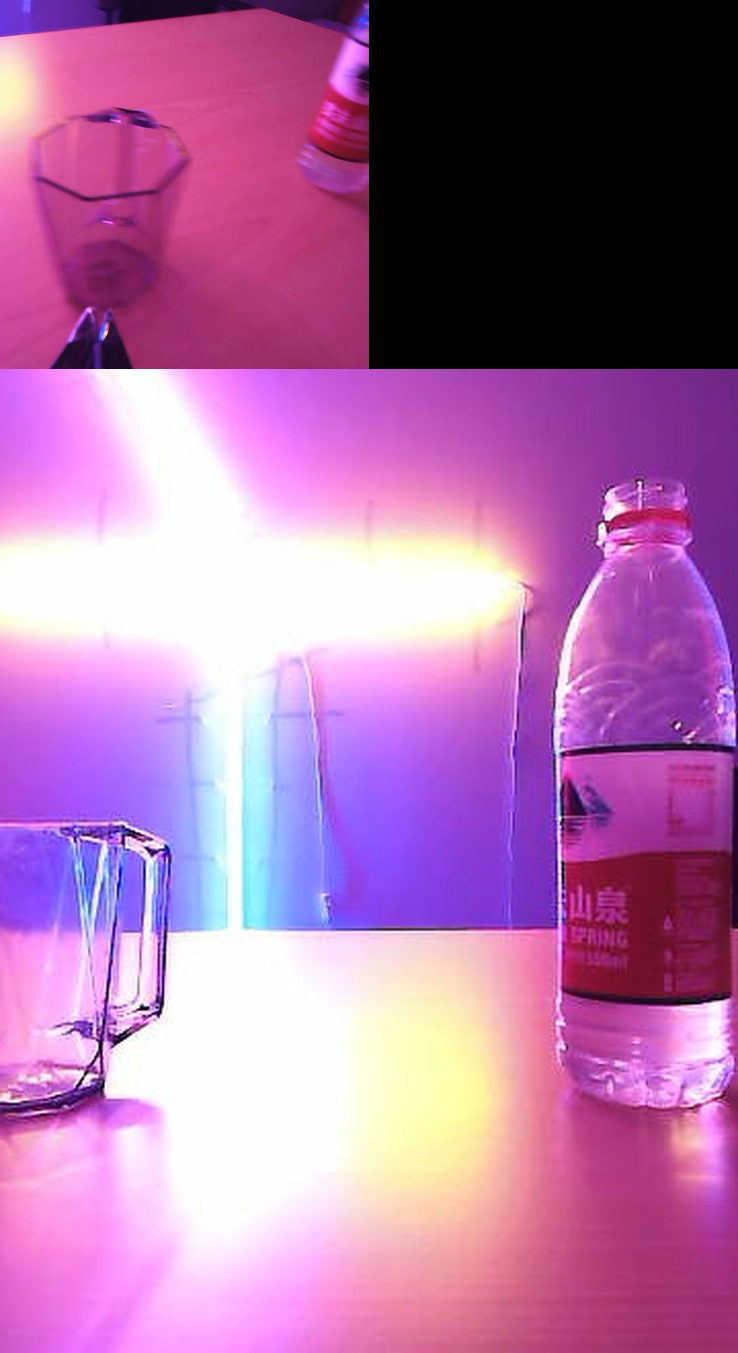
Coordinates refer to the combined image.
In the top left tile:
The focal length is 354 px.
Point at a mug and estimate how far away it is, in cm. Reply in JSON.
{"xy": [108, 213], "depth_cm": 15.8}
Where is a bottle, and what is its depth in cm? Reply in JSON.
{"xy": [347, 120], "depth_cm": 28.6}
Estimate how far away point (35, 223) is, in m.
0.278
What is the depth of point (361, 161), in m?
0.298
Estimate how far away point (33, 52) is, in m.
0.583
